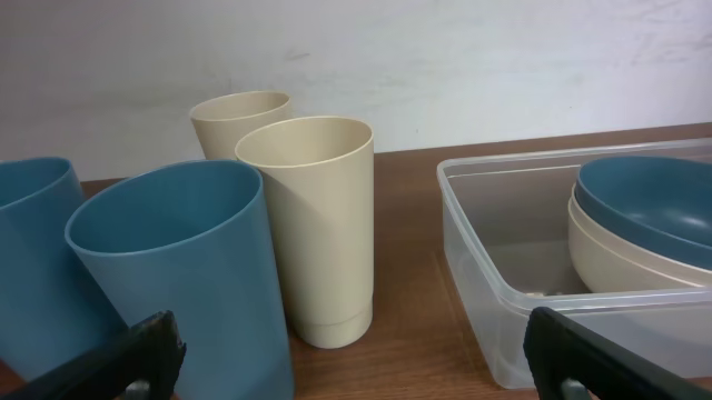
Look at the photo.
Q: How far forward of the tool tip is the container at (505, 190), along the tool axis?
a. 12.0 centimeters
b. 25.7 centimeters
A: b
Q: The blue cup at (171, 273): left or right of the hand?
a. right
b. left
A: b
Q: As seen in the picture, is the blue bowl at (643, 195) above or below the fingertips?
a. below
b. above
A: b
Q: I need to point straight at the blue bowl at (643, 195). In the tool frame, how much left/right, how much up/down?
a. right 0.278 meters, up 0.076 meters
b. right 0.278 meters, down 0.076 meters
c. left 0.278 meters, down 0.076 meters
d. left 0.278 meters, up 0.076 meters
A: b
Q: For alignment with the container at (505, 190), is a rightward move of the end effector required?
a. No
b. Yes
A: b
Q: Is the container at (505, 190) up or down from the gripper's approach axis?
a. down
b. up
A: a
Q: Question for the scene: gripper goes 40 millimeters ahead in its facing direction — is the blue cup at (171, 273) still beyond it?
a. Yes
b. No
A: a
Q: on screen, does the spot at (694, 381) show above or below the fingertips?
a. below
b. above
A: a
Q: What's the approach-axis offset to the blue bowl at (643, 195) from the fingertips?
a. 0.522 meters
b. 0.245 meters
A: b
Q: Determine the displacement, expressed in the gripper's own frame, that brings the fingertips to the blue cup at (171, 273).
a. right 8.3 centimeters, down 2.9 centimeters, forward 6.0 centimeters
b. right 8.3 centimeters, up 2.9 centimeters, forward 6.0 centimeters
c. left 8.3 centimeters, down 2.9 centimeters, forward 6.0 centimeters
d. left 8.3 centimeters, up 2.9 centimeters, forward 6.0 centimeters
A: c
